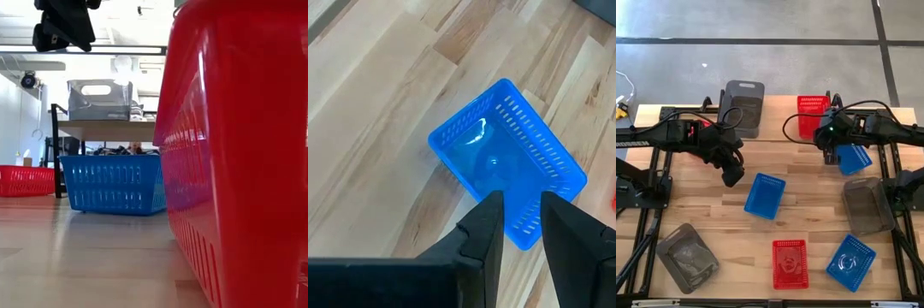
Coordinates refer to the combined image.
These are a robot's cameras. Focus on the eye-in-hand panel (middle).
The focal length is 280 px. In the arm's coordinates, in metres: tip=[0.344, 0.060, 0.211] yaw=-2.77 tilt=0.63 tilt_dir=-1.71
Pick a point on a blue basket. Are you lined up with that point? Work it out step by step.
Blue basket: at (504, 167)
Where the gripper would land, going straight down: (447, 208)
Error right in the picture ≈ 0.070 m
Error up in the picture ≈ 0.051 m
Picture right, in the arm's axes = (cos(yaw), sin(yaw)) = (cos(-2.77), sin(-2.77)) = (-0.932, -0.363)
Picture up, in the arm's axes = (-sin(yaw), cos(yaw)) = (0.363, -0.932)
Move = error right × picture right + error up × picture up = 0.070 × (-0.932, -0.363) + 0.051 × (0.363, -0.932) = (-0.047, -0.073) m
Goal = tip + move = (0.344, 0.060) + (-0.047, -0.073) = (0.297, -0.013) m
Distance to move = √((-0.047)² + (-0.073)²) = 0.087 m
Lined up (within 0.02 m)? 0.087 ≥ 0.02, so no
